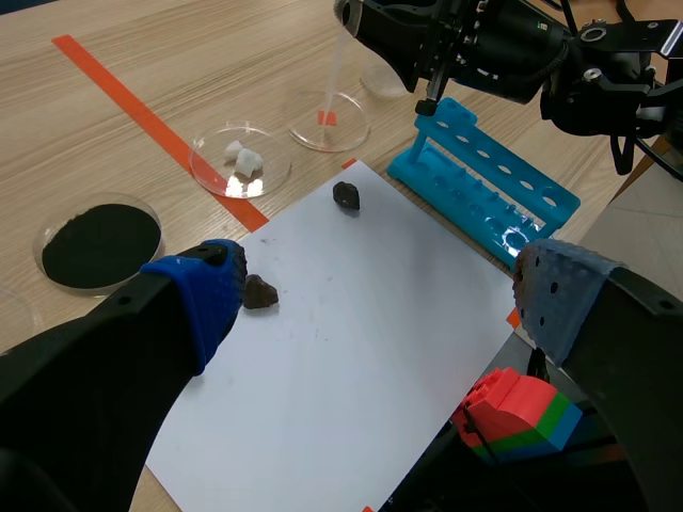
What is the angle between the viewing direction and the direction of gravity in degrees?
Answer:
34
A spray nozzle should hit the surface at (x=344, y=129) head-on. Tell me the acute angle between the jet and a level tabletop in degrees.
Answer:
89
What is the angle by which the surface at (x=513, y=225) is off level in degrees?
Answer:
6
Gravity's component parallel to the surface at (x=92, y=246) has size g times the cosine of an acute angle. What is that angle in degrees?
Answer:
88
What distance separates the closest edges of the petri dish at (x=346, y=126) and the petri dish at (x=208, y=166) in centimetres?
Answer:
2
